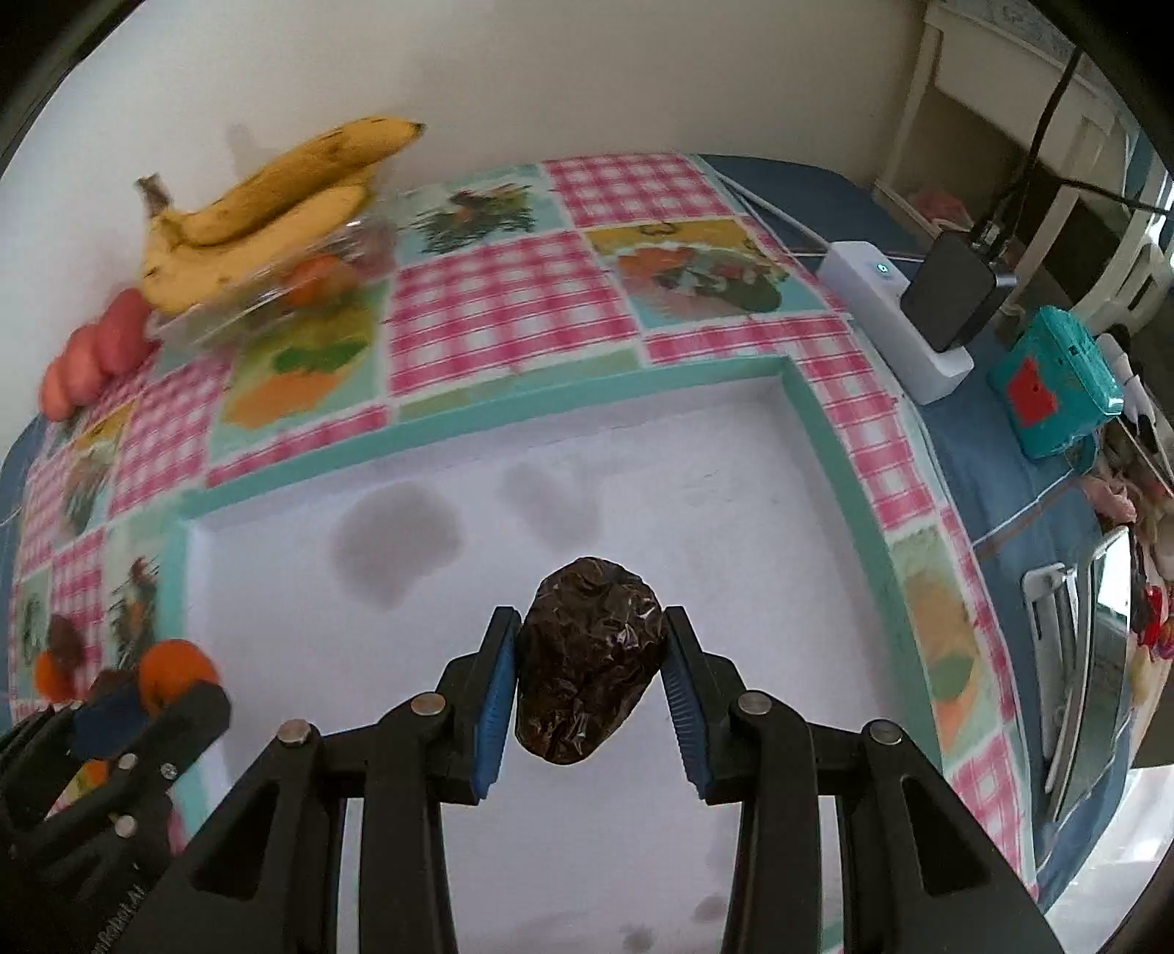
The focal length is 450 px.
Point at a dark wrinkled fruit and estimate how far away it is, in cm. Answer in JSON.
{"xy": [593, 643], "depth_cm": 9.7}
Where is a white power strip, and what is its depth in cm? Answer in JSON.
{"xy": [853, 269], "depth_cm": 21.1}
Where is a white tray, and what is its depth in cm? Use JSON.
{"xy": [336, 591], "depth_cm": 16.1}
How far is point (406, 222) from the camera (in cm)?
27.3
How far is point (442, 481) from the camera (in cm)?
17.9
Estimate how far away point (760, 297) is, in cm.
21.7
